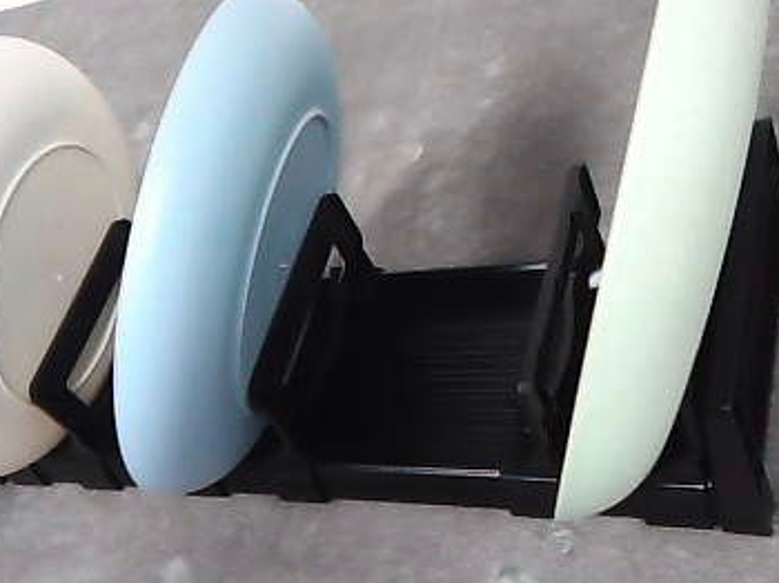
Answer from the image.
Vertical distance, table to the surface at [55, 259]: 91 millimeters.
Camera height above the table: 332 millimeters.
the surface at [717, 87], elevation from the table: 169 millimeters.
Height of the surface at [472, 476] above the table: 19 millimeters.
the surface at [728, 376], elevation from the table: 80 millimeters.
